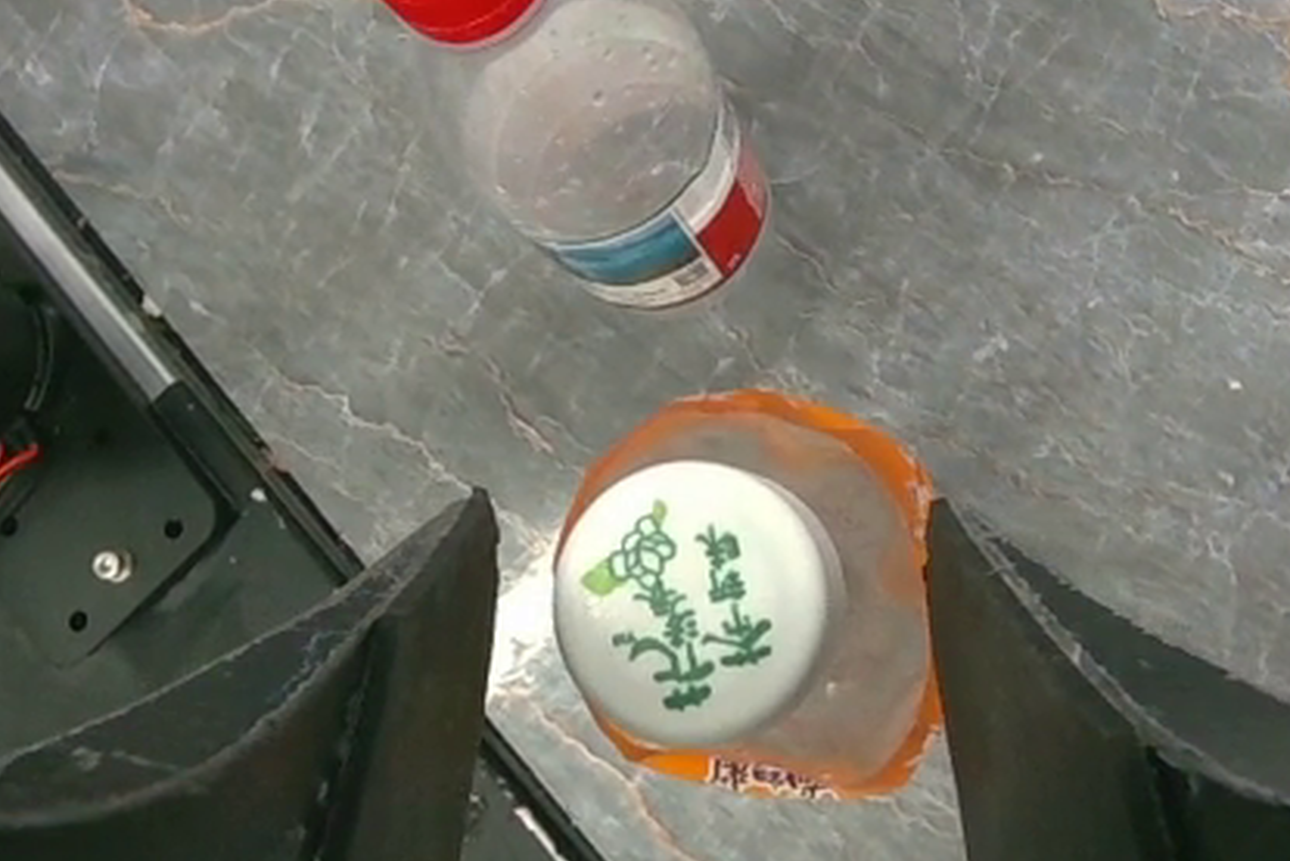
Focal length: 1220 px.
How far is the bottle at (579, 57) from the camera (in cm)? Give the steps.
True size ≈ 5.3 cm
Opposite edges: (457, 124), (676, 6)
Size in pixels = √((676 - 457)² + (124 - 6)²) = 249 px
Distance = focal length × true size / size in pixels = 1220 × 5.3 / 249 = 26.0 cm
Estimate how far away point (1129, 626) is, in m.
0.103
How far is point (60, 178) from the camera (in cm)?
41.0
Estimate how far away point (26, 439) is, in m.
0.374
